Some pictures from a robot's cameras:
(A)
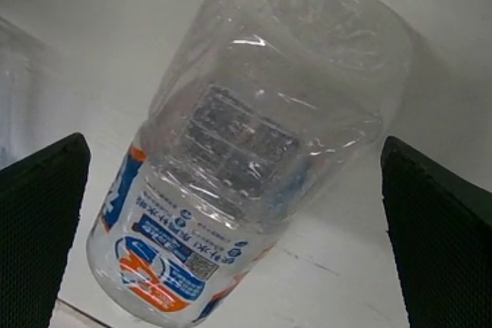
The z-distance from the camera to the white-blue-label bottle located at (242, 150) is 17.0 centimetres.
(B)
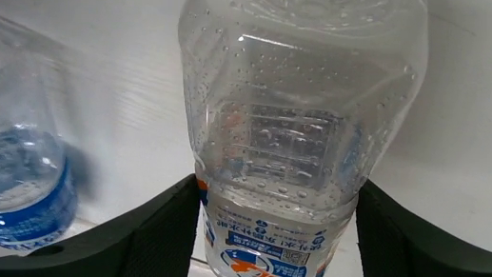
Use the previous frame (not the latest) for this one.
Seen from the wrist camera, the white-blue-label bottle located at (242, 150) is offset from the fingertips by 0.2 centimetres right.
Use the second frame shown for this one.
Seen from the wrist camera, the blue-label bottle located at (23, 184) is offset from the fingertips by 15.8 centimetres left.
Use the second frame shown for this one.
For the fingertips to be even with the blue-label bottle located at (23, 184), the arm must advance 3.9 centimetres.
